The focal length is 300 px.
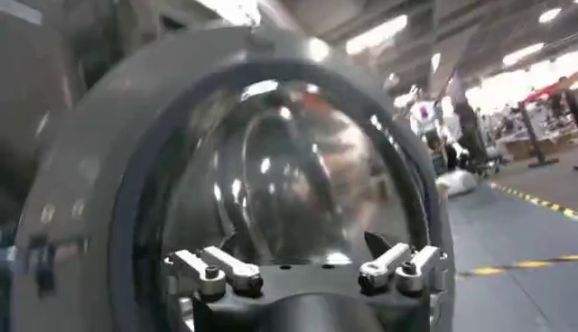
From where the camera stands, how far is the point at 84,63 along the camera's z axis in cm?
38.2

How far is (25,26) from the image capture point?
0.331 meters

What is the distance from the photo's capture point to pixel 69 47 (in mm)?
370

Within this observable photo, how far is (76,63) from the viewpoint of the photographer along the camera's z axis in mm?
371

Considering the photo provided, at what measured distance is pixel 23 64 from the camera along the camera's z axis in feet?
1.040

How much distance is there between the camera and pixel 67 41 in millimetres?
369

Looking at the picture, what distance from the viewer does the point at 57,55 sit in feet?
1.155

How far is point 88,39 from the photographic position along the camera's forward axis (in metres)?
0.397
